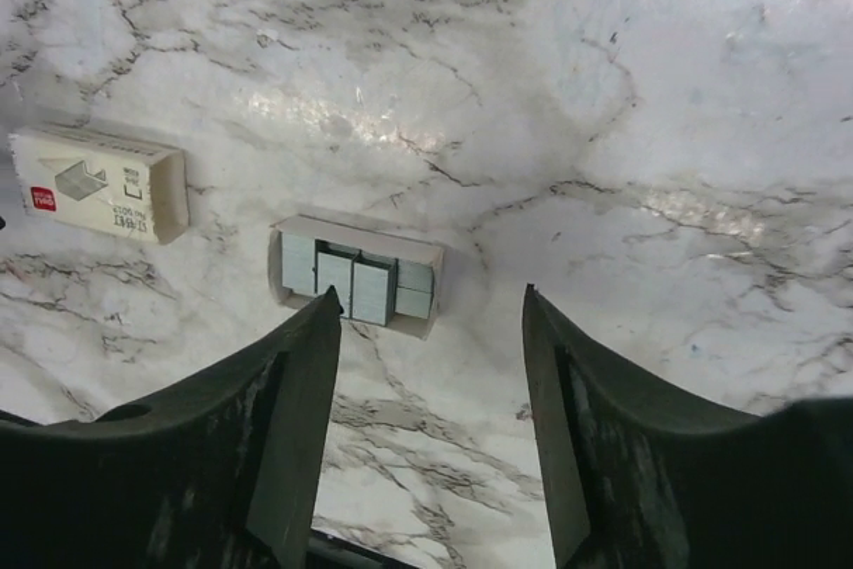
gap fingertips the box located at (89, 179)	12.7 cm
